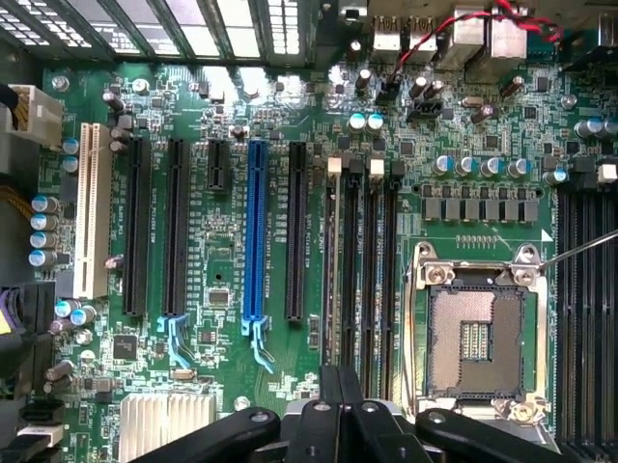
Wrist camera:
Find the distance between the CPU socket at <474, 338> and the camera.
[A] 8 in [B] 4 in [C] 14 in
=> [A] 8 in
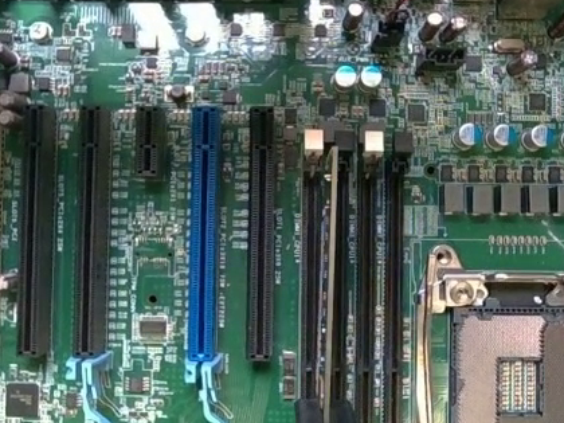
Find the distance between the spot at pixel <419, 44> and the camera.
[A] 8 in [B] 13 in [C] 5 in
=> [A] 8 in
